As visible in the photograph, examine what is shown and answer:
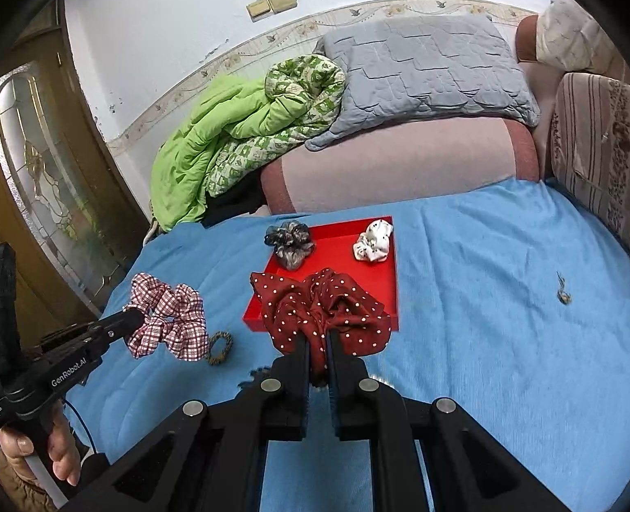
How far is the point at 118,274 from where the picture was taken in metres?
0.98

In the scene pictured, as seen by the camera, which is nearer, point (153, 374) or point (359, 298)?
point (359, 298)

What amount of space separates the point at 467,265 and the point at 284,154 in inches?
21.07

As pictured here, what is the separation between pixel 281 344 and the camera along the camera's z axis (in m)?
0.12

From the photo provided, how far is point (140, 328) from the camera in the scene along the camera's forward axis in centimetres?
17.4

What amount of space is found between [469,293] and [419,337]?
10.7 centimetres

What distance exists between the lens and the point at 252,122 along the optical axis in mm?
624

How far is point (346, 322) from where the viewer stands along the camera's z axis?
11.9 centimetres

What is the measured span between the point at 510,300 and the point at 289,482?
1.202 ft

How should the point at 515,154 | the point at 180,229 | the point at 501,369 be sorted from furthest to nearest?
the point at 180,229 > the point at 515,154 > the point at 501,369

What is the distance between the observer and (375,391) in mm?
66

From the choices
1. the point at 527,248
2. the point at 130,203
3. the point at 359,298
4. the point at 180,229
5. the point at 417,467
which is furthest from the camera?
the point at 130,203

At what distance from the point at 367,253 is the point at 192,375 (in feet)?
1.16

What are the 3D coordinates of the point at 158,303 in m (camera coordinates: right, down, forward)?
(-0.143, 0.041, 0.194)

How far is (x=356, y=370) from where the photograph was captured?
81 millimetres

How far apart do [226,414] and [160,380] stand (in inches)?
16.31

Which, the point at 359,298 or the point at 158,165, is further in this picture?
the point at 158,165

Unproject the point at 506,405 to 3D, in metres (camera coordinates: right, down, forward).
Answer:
(0.210, 0.159, 0.176)

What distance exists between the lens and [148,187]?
113.7cm

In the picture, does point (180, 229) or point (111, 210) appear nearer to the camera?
point (180, 229)

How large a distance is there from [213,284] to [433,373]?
0.47 m

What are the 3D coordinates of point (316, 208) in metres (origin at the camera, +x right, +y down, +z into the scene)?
(0.003, -0.129, 0.678)

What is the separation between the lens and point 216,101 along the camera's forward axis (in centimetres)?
64.7
